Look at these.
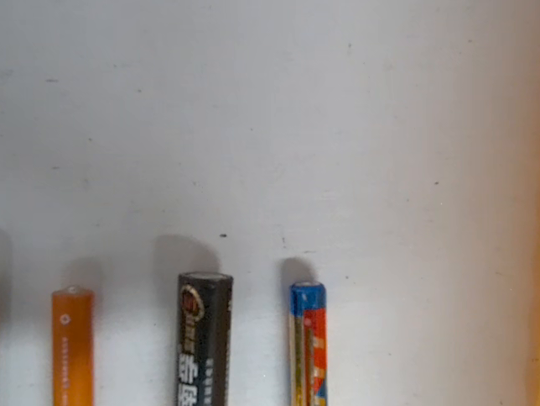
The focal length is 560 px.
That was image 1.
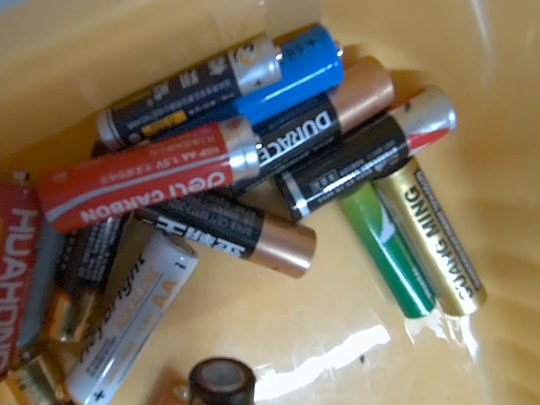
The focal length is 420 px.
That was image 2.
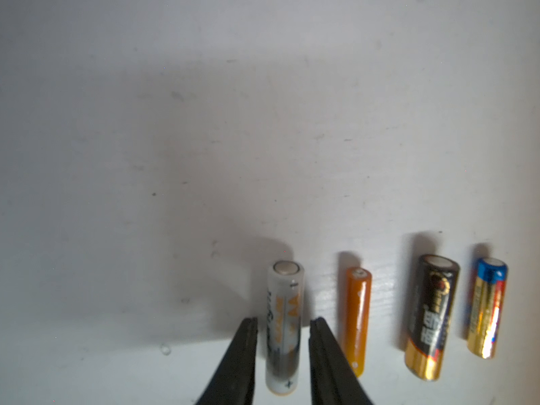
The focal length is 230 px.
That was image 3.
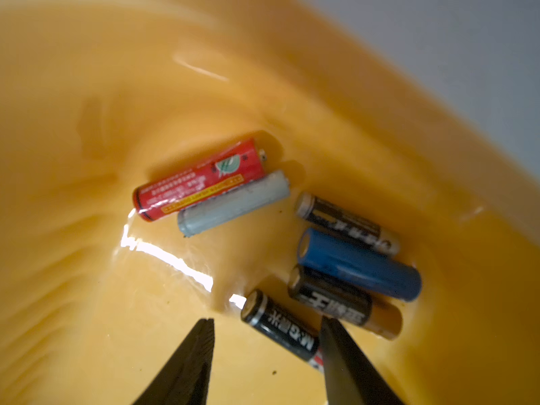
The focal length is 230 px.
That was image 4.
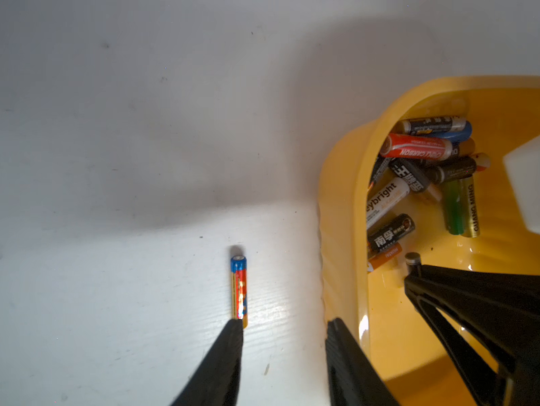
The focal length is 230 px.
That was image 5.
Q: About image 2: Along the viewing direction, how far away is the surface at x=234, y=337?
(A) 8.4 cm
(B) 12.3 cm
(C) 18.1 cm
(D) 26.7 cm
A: B
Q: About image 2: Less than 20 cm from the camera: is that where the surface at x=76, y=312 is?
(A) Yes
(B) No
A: A
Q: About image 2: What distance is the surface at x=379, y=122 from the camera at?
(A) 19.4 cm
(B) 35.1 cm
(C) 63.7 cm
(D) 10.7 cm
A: D
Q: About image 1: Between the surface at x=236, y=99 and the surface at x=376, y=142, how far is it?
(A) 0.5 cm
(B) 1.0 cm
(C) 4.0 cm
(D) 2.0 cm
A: C
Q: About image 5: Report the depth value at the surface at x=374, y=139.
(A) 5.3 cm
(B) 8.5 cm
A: B
